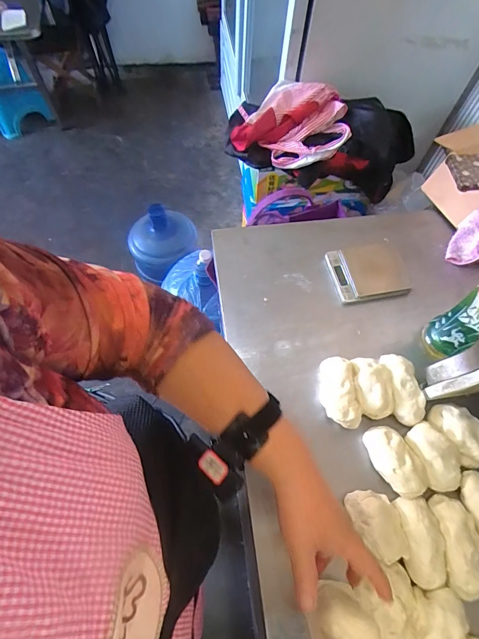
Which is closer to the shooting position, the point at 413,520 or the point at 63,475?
the point at 63,475

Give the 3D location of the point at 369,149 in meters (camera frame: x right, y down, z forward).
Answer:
(0.331, -0.432, 0.889)

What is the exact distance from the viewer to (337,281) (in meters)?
0.617

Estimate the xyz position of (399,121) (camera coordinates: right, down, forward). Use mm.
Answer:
(405, -499, 883)

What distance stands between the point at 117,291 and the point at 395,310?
0.482m

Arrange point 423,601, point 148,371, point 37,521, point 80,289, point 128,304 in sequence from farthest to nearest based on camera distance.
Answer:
1. point 423,601
2. point 148,371
3. point 128,304
4. point 80,289
5. point 37,521

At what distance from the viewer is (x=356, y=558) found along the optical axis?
0.322 meters

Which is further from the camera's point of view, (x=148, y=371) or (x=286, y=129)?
(x=286, y=129)

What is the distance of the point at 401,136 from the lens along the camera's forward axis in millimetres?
909

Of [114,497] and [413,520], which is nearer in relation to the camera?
[114,497]

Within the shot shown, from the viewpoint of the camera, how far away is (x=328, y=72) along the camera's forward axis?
3.180 feet

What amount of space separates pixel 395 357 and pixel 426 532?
229mm

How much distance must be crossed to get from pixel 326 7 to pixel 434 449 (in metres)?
0.986

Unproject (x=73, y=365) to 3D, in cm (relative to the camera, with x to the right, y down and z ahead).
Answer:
(-11.9, 3.3, 25.1)

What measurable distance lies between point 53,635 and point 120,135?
199.1 centimetres

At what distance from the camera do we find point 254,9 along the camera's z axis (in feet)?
5.312

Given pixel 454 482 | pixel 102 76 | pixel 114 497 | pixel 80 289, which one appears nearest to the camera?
pixel 114 497

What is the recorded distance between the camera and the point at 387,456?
18.25 inches

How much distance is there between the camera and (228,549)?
42.87 inches

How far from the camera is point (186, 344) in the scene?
1.034 ft

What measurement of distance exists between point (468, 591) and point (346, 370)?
285 mm

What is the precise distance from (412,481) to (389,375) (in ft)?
0.463

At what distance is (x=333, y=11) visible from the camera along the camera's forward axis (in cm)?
84.6
